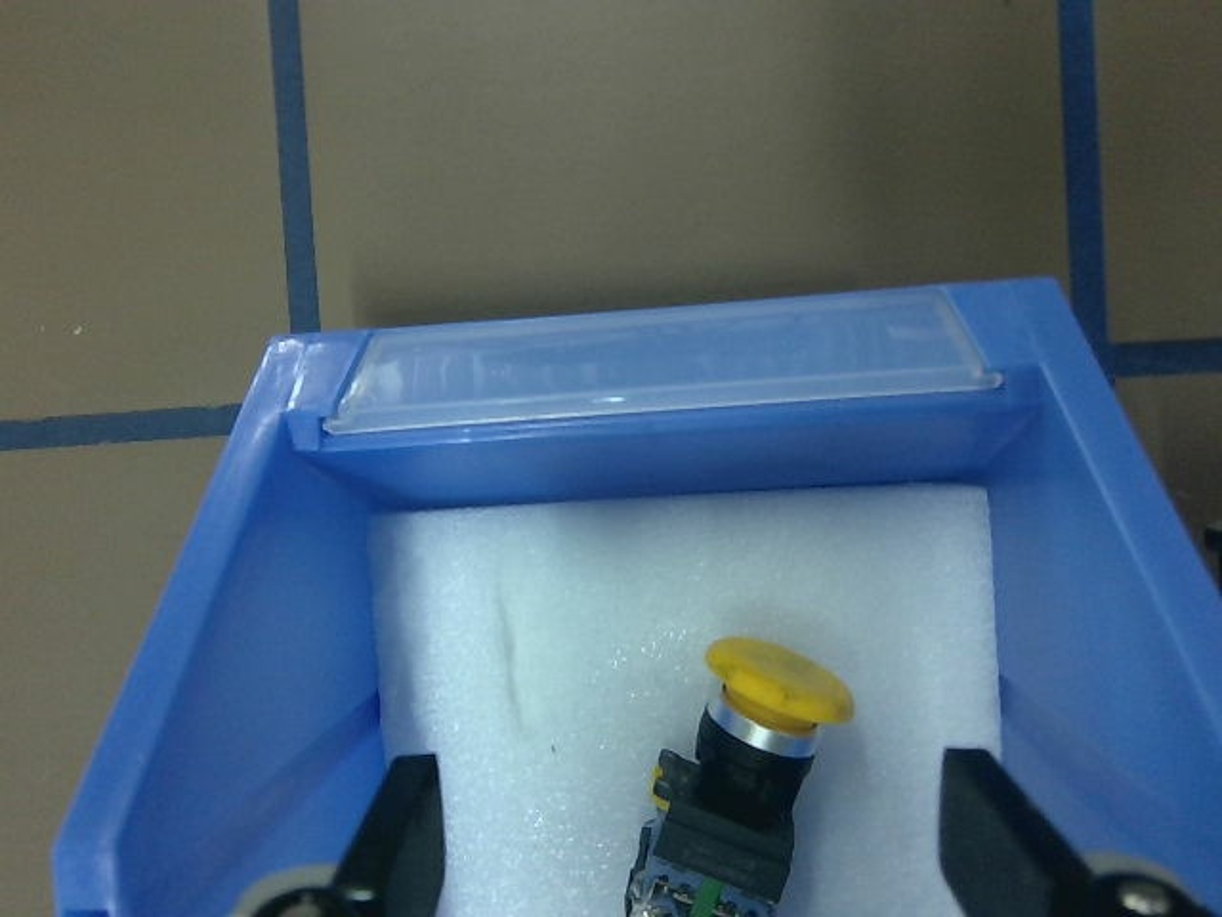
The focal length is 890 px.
Prompt: How far is the yellow button @ 778,688 from me, looking through this camera, in inches? A rough figure will do. Digits only.
Response: 8

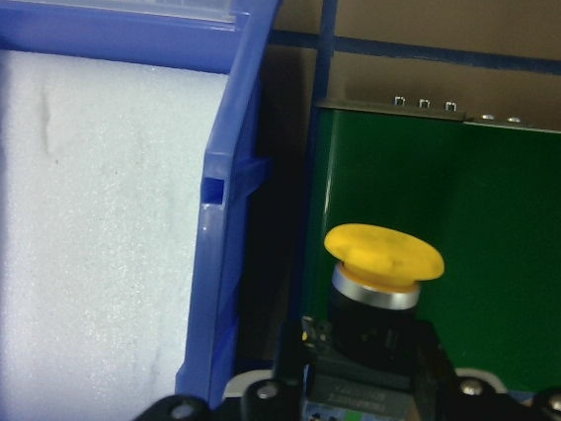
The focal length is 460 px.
Prompt: How far is the yellow button @ 382,257 from me, looking through this camera, in inches? A rough figure will do. Digits only.
Response: 6

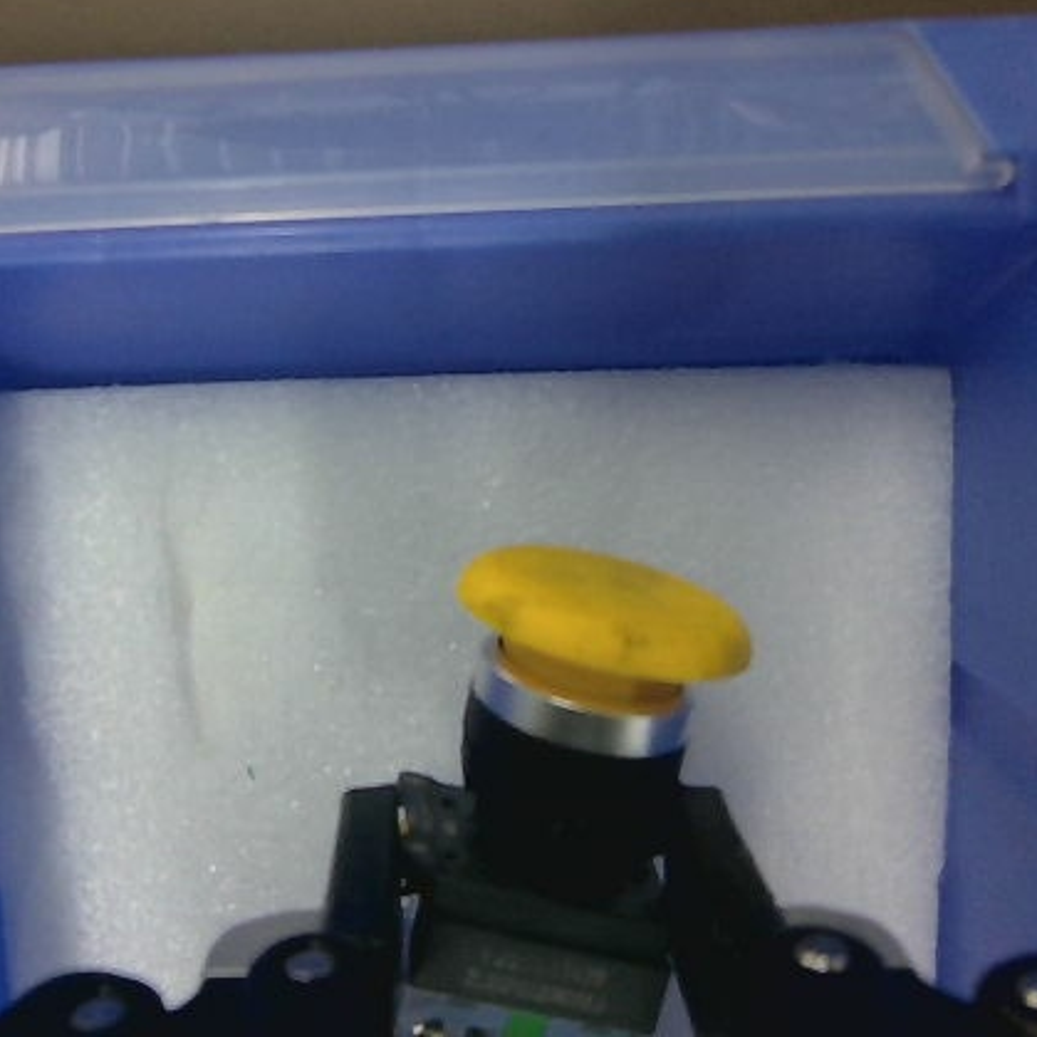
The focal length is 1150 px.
Prompt: How far is the yellow button @ 600,629 from me, looking through this camera, in inches? A rough figure will do. Digits only.
Response: 6

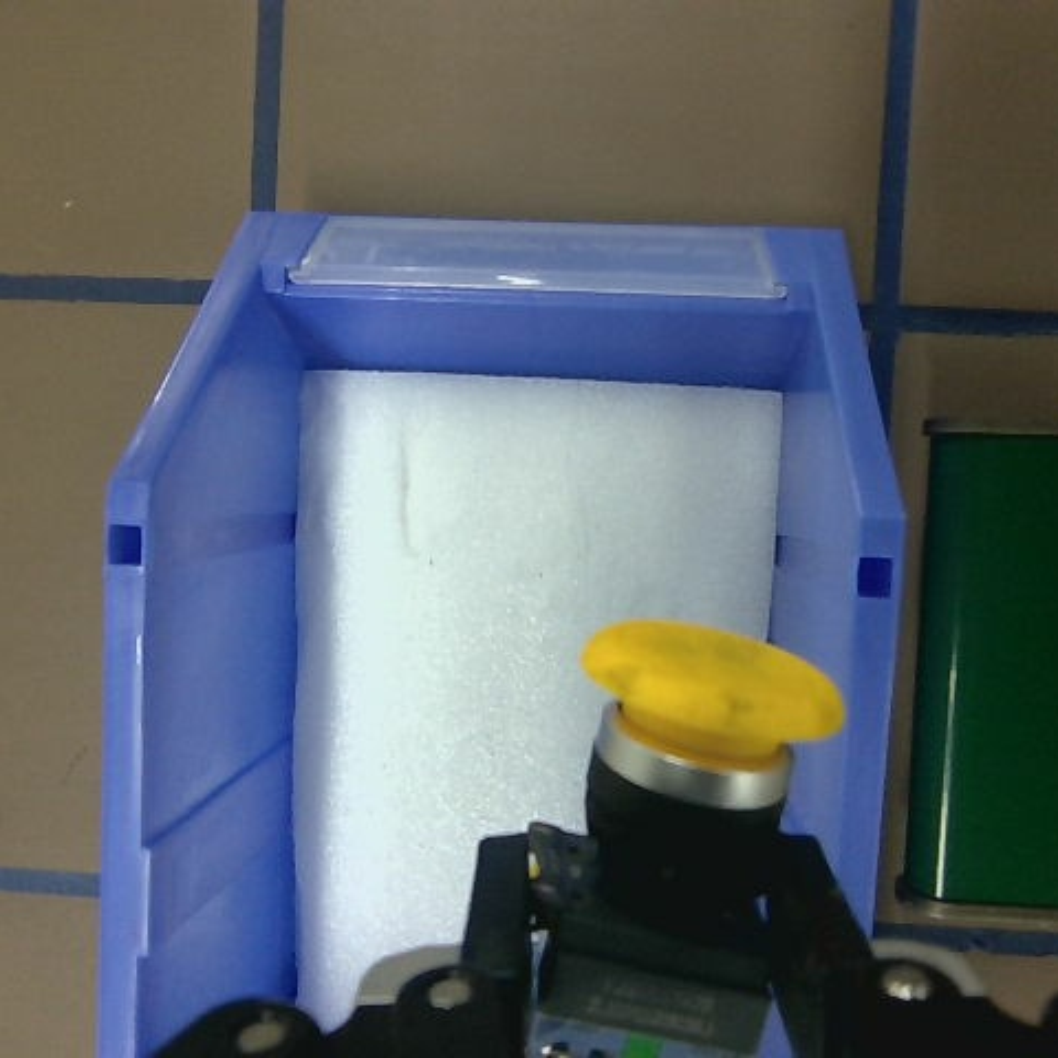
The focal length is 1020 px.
Prompt: How far is the yellow button @ 708,695 from me, looking through this camera, in inches? A rough figure will do. Digits only.
Response: 6

